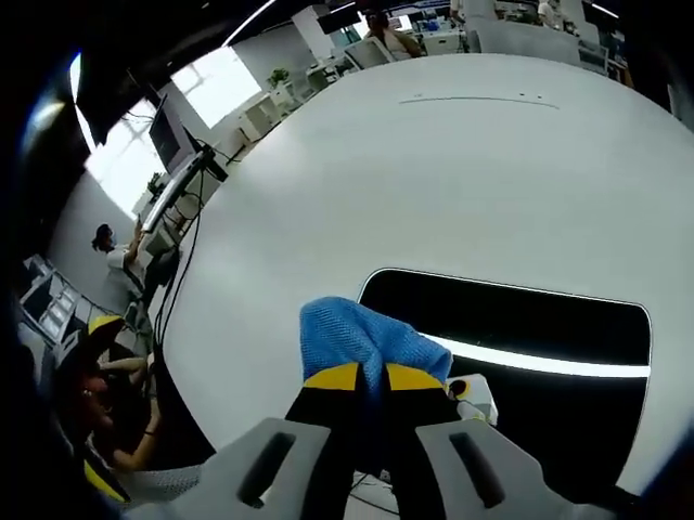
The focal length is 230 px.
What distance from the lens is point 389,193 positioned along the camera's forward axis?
0.225 meters

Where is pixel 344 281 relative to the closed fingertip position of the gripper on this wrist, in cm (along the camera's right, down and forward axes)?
(-2.3, -4.0, 6.1)

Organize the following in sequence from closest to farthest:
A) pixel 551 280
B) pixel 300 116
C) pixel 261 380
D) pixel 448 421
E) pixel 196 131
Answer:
pixel 448 421 < pixel 551 280 < pixel 261 380 < pixel 300 116 < pixel 196 131

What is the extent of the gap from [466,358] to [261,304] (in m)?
0.190

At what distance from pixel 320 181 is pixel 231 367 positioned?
254 mm

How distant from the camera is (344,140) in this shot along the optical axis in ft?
1.130

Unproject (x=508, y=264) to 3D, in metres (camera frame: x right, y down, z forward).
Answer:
(0.106, 0.002, 0.137)

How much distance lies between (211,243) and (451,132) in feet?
1.407

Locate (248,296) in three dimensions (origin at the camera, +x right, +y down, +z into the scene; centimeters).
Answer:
(-12.1, 3.7, 22.9)

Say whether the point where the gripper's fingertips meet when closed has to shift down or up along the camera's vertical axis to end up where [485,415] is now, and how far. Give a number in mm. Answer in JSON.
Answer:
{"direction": "down", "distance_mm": 30}

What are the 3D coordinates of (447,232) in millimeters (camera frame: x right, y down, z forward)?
(72, -25, 173)

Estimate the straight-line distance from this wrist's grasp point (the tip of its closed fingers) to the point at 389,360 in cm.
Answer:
2.2

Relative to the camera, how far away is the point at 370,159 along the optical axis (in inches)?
10.87

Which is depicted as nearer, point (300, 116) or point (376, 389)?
point (376, 389)

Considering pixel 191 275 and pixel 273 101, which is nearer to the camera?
pixel 191 275

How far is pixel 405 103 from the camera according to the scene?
358 millimetres

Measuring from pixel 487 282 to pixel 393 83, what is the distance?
610 mm

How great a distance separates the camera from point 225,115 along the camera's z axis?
315.0 centimetres

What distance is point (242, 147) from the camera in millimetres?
3743

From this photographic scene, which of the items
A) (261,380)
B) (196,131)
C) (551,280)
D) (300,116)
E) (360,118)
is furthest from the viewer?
(196,131)

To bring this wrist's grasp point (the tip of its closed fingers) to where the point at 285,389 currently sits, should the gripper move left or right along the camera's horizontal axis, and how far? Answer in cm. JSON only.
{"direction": "left", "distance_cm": 6.9}

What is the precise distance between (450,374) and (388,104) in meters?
0.471

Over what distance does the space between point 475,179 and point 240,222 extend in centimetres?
34.3

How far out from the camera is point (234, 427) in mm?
148

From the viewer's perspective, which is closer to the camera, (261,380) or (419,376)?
(419,376)

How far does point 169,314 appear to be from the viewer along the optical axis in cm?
30.8

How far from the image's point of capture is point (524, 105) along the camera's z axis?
0.770 feet
